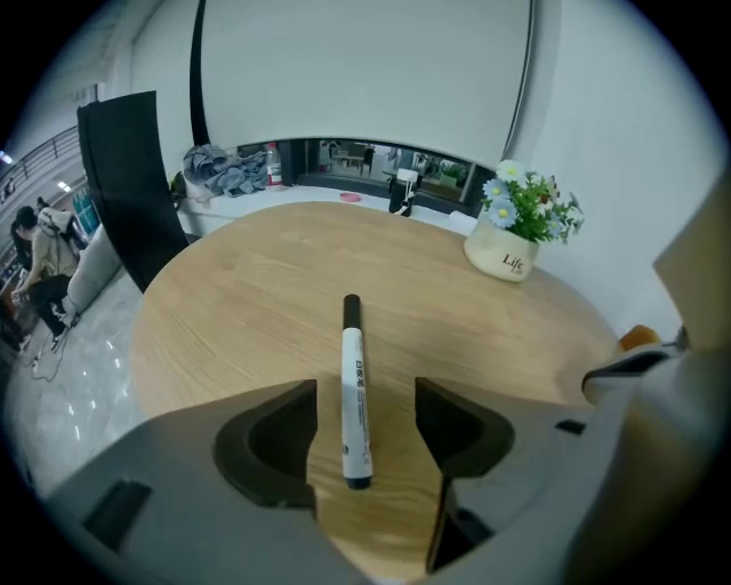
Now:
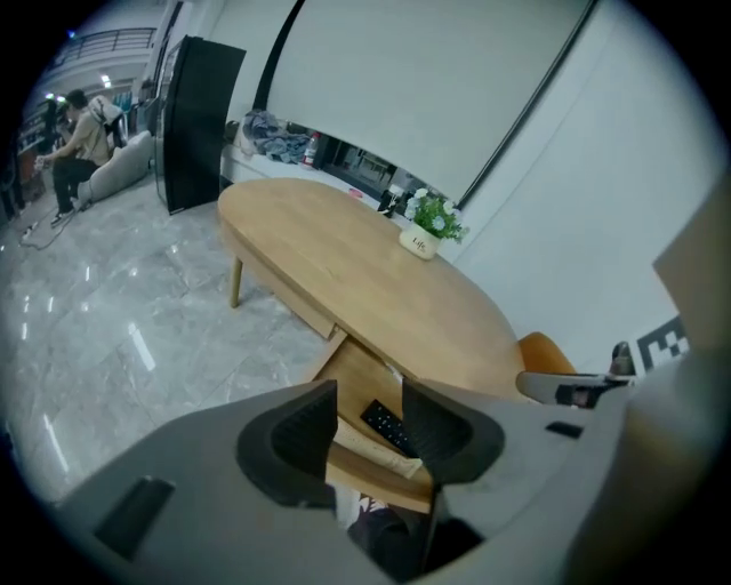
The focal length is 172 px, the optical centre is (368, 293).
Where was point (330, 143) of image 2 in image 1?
[294, 148]
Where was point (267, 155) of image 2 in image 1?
[226, 193]
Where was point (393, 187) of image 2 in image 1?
[403, 173]
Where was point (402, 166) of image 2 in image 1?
[398, 140]
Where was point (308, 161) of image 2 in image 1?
[276, 180]
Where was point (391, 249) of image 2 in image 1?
[481, 296]
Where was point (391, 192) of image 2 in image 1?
[402, 180]
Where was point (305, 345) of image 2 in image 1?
hidden
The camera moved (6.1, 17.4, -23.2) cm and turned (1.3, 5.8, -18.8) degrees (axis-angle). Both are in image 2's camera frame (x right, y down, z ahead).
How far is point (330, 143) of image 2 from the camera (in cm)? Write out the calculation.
Match in image 1: (294, 148)
Lens distortion: too large to triangulate
Estimated depth ≈ 86.5 cm
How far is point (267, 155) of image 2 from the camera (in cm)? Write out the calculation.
Match in image 1: (226, 193)
Lens distortion: too large to triangulate
Estimated depth ≈ 80.4 cm
